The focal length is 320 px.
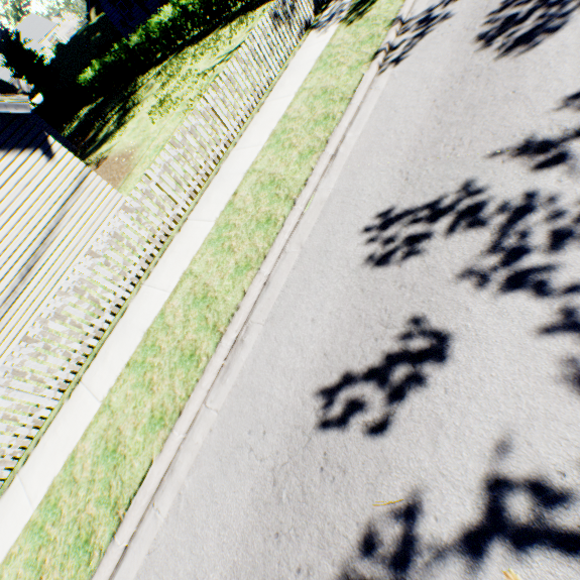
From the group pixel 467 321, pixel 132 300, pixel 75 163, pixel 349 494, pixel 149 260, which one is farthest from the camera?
pixel 75 163

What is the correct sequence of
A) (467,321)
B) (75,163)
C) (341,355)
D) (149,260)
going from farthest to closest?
(75,163), (149,260), (341,355), (467,321)

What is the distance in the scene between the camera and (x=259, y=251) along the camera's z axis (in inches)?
216

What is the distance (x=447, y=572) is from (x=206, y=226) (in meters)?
6.32

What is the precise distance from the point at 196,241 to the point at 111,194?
4.33 metres

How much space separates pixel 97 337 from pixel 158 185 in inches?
144

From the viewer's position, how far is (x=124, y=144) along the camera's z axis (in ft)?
48.0

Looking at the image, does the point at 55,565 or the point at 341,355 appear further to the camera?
the point at 55,565

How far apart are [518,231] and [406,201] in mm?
1463

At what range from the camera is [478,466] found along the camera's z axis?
278cm

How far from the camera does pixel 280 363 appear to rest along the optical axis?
4.28m

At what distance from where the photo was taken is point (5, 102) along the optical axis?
680 cm

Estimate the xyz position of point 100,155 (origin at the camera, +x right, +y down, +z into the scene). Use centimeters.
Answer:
(-950, -672, 1570)

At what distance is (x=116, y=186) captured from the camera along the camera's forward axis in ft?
39.3

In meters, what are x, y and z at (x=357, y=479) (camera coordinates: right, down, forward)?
(0.64, 1.82, 3.17)

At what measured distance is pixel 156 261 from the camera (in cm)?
717

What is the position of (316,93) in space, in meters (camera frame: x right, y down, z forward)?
(0.60, -4.56, 7.38)

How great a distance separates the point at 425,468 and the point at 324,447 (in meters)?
0.99

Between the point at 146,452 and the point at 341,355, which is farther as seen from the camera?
the point at 146,452

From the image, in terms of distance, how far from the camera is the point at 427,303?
370 centimetres

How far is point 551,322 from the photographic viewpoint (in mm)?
3028

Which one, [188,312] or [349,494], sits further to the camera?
[188,312]

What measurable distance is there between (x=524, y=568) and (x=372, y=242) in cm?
343
